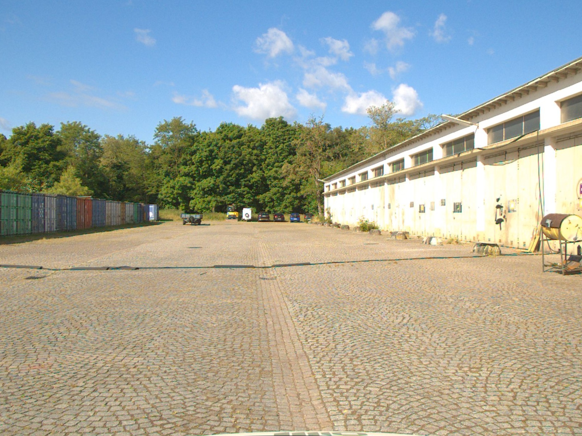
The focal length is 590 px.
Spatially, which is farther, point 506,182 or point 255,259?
point 506,182

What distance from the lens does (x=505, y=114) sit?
916 inches

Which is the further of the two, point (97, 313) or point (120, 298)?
point (120, 298)

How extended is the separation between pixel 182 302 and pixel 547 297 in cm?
621

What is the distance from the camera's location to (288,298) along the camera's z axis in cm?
1094

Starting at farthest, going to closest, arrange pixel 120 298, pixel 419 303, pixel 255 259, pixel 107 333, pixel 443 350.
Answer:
1. pixel 255 259
2. pixel 120 298
3. pixel 419 303
4. pixel 107 333
5. pixel 443 350

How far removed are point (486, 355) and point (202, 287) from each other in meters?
7.42

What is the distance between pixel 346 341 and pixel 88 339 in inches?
125

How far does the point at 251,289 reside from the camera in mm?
12335

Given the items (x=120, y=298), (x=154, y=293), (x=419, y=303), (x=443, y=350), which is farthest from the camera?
(x=154, y=293)

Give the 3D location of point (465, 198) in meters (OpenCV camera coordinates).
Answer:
(8.27, -0.90, 27.91)

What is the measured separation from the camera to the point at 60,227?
42.4m

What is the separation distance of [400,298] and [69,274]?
9399 millimetres

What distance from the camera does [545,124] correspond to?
20.0 metres

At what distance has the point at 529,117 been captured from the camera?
21.4 m

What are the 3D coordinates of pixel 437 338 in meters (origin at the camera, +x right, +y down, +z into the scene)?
(1.79, 1.40, 7.20)

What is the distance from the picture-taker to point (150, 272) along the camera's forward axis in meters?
15.4

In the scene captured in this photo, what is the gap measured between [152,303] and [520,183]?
16596 millimetres

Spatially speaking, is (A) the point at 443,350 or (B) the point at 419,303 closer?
(A) the point at 443,350

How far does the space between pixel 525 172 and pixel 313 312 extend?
50.3 feet

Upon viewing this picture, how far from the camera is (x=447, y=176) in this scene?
30424 millimetres

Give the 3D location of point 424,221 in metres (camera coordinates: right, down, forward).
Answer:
(7.84, 0.17, 34.55)

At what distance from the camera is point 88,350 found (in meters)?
6.52
